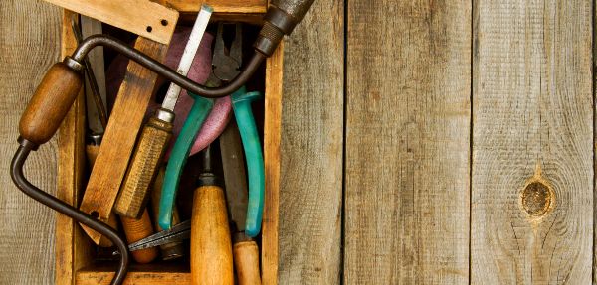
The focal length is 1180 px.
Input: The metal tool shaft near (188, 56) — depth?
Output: Close to 1.054 m.
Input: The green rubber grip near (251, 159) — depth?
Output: Close to 1.067 m.
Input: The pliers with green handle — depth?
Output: Close to 1.073 m.
